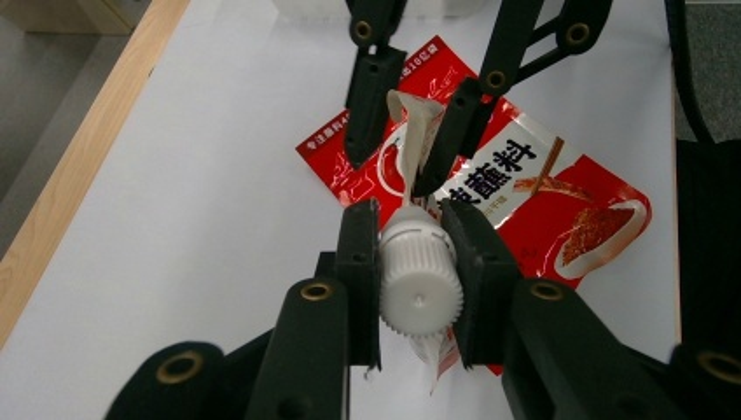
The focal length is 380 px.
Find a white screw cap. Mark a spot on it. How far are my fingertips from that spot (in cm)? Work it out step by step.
Where the fingertips would meet: pixel (403, 235), depth: about 11.4 cm
White screw cap: pixel (420, 284), depth: about 8.3 cm
Ahead = object depth - fingertip depth = 8.3 - 11.4 = -3.1 cm
Right of the fingertips: about 0.1 cm
Down from the fingertips: about 0.9 cm
Total distance = sqrt(ahead^2 + right^2 + down^2) = sqrt((-3.1)^2 + 0.1^2 + 0.9^2) = 3.2 cm
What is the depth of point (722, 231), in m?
0.302
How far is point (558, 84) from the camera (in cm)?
30.5
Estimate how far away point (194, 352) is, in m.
0.062
